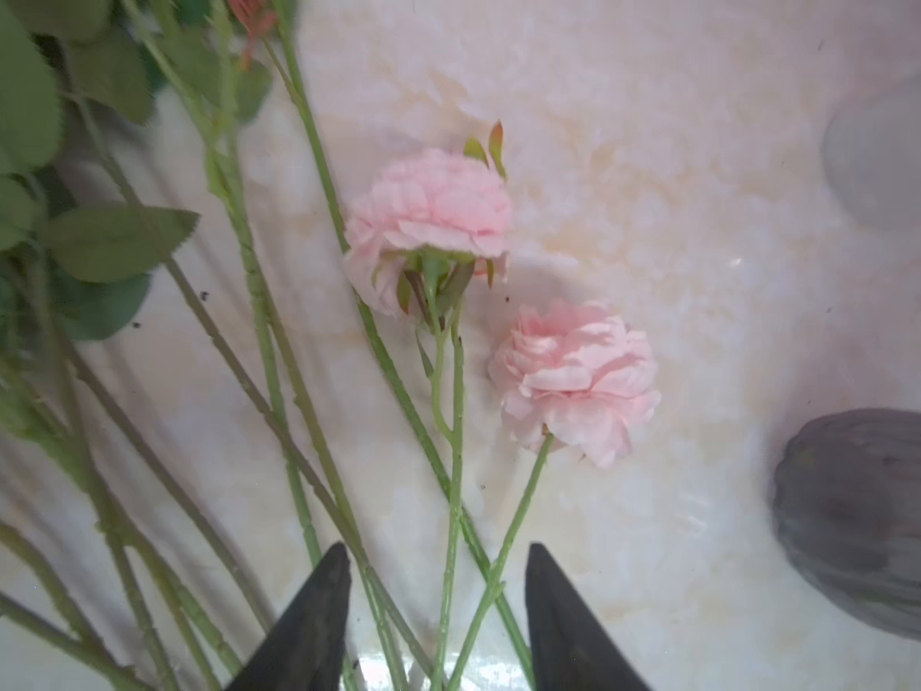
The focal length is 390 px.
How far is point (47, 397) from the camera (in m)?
0.16
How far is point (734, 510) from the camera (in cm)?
21.3
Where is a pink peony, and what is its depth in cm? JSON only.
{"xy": [573, 368], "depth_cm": 15.0}
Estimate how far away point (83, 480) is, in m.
0.15
